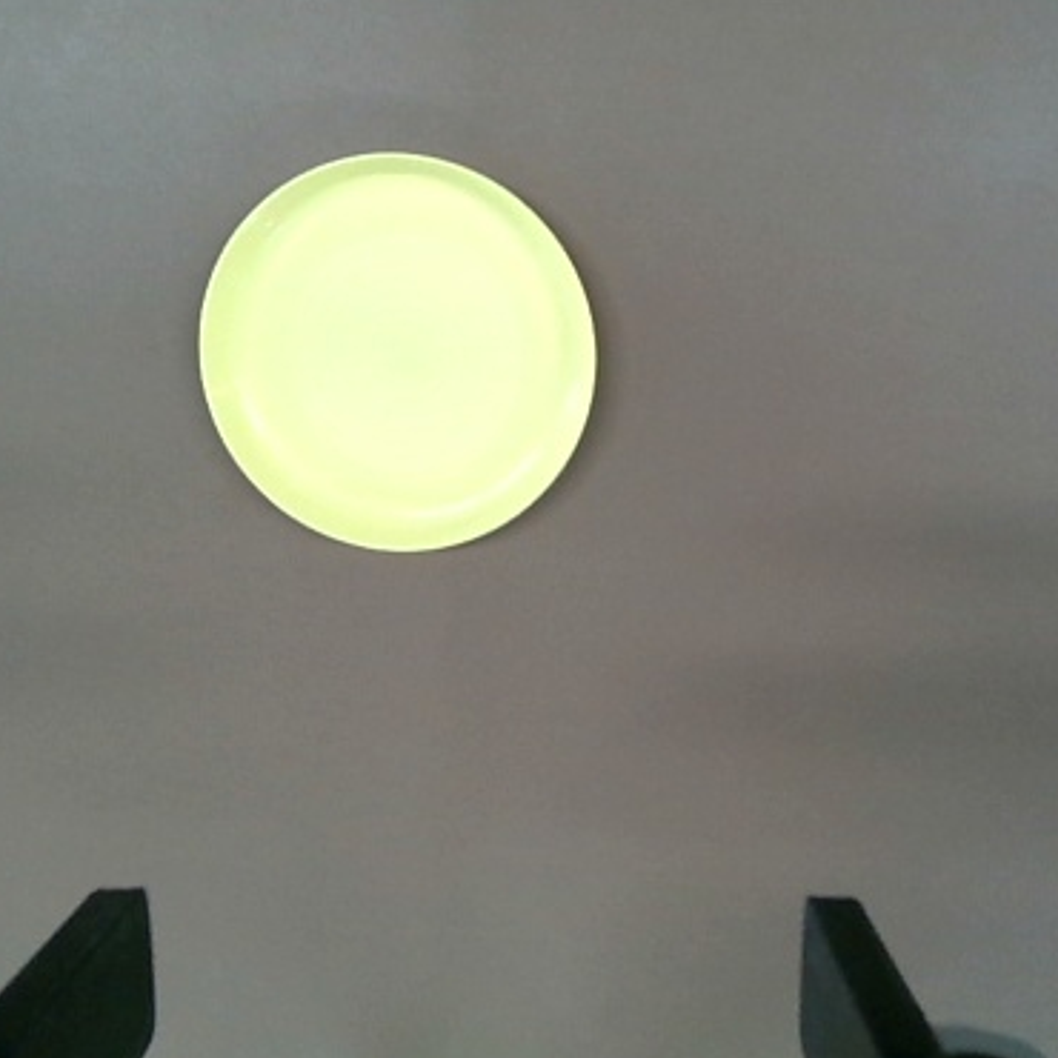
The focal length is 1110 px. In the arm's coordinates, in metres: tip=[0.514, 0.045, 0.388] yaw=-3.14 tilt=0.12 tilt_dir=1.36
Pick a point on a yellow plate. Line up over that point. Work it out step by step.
Yellow plate: at (398, 358)
Spot straight below the gripper: (549, 467)
Gap right in the picture ≈ -0.071 m
Gap up in the picture ≈ 0.051 m
Picture right, in the arm's axes = (cos(yaw), sin(yaw)) = (cos(-3.14), sin(-3.14)) = (-1.000, -0.002)
Picture up, in the arm's axes = (-sin(yaw), cos(yaw)) = (0.002, -1.000)
Move = gap right * picture right + gap up * picture up = -0.071 * (-1.000, -0.002) + 0.051 * (0.002, -1.000) = (0.071, -0.051) m
Target = tip + move = (0.514, 0.045) + (0.071, -0.051) = (0.585, -0.006) m
Length of the move = sqrt(0.071^2 + (-0.051)^2) = 0.087 m
Already lined up (within 0.02 m)? 0.087 >= 0.02, so no
